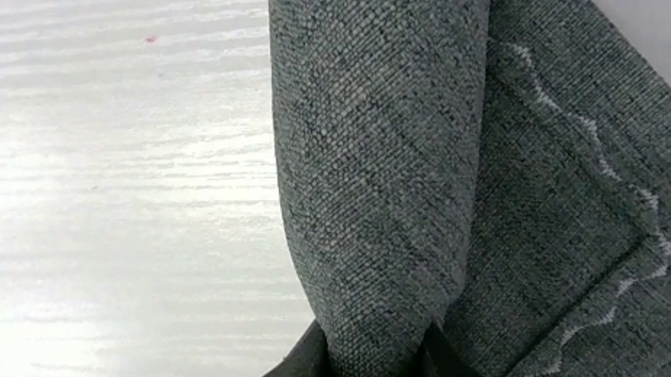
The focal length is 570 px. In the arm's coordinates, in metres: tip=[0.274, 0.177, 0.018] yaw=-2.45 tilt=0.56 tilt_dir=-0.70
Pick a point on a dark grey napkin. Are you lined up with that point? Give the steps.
Dark grey napkin: pixel (494, 174)
Where the gripper would land: (371, 325)
Gap right in the picture ≈ 0.030 m
Gap up in the picture ≈ 0.038 m
Picture right, in the arm's axes = (cos(yaw), sin(yaw)) = (cos(-2.45), sin(-2.45)) = (-0.770, -0.638)
Picture up, in the arm's axes = (-sin(yaw), cos(yaw)) = (0.638, -0.770)
Move = gap right × picture right + gap up × picture up = 0.030 × (-0.770, -0.638) + 0.038 × (0.638, -0.770) = (0.001, -0.048) m
New position = tip + move = (0.274, 0.177) + (0.001, -0.048) = (0.275, 0.129) m
Distance to move = √(0.001² + (-0.048)²) = 0.048 m
Lined up (within 0.02 m)? 0.048 ≥ 0.02, so no
